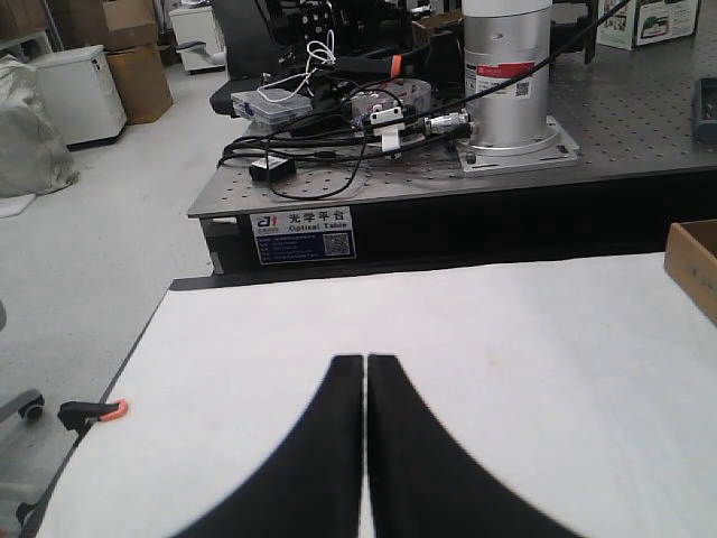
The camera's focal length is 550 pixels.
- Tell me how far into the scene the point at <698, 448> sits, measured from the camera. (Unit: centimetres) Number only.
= 35.5
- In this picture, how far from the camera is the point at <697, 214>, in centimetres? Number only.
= 58.9
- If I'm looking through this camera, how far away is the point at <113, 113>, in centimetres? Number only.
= 371.3
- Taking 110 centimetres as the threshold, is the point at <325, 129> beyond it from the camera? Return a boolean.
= false
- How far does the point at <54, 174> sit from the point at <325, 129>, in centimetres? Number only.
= 289.6
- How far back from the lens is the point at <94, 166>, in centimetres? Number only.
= 328.2
